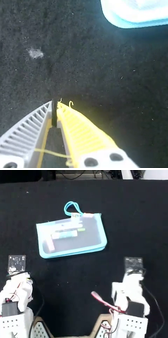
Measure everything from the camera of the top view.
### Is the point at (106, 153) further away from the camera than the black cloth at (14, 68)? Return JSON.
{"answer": false}

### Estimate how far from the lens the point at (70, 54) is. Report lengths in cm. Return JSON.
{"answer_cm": 16.3}

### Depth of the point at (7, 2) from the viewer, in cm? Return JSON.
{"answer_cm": 18.8}

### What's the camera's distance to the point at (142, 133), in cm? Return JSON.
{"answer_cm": 14.2}

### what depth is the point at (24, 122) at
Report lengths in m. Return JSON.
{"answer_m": 0.102}

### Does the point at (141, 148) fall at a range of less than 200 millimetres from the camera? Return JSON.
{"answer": true}

